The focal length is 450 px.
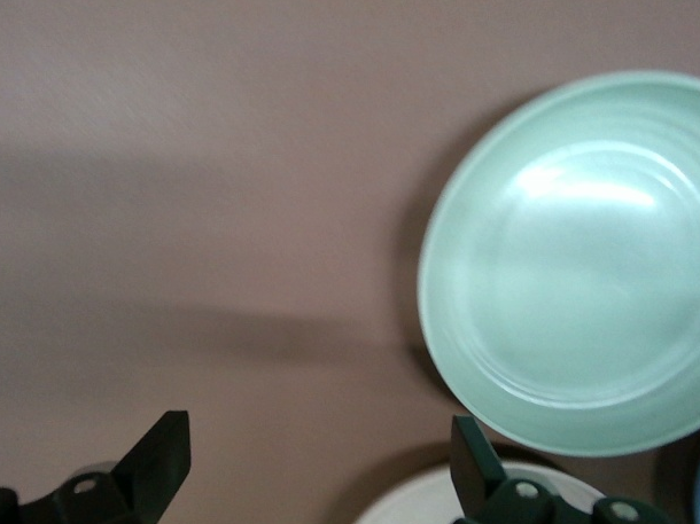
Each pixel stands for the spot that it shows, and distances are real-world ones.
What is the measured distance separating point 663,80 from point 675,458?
8.79 inches

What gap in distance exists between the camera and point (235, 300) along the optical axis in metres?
0.250

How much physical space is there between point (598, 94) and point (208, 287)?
22.1 cm

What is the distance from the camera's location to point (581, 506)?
0.830ft

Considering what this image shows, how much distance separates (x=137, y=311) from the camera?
25.1 centimetres

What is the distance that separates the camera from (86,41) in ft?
0.726

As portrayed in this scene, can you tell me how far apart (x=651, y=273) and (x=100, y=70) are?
0.307 meters

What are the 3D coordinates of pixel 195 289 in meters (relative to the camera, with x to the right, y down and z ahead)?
(-0.086, 0.016, 0.248)

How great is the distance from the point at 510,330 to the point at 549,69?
13.8cm

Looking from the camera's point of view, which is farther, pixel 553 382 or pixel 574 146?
pixel 553 382

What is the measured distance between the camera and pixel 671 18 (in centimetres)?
22.1

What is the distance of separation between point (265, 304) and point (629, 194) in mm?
203

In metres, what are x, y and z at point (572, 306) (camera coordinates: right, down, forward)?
(0.121, 0.025, 0.242)

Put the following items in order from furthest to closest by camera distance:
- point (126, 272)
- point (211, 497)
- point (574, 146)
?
point (211, 497)
point (126, 272)
point (574, 146)

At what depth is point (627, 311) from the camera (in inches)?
9.56

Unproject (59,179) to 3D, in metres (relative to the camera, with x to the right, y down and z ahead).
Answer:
(-0.155, -0.044, 0.235)

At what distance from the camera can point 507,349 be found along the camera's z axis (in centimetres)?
24.5

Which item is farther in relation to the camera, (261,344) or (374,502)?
(374,502)

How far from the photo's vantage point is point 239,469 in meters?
0.272

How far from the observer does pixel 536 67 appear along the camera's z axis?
22.5 centimetres

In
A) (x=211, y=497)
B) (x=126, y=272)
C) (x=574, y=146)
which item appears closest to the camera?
(x=574, y=146)

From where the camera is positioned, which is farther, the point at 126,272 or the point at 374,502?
the point at 374,502

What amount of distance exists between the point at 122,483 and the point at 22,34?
22.7cm
